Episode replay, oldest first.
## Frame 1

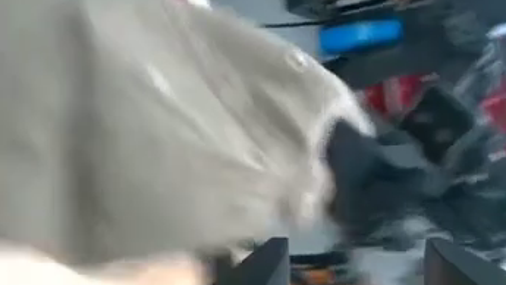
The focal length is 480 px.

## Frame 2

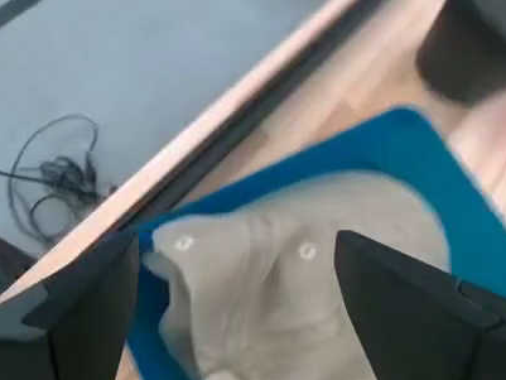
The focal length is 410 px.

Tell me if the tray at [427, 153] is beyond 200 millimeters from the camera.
yes
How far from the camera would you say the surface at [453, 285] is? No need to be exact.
78 millimeters
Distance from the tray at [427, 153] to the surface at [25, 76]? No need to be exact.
1306 millimeters
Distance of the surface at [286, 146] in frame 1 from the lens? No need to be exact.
217 millimeters
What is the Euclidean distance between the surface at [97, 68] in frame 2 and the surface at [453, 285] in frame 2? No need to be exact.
1403 millimeters
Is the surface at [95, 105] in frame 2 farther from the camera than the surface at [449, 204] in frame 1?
yes
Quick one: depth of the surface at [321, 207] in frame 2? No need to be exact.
275 millimeters
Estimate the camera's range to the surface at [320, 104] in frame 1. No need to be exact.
214 millimeters
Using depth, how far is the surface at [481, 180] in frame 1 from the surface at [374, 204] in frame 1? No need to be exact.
87 millimeters
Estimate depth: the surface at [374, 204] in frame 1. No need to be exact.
262 millimeters
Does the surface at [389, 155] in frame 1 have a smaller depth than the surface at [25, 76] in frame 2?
yes
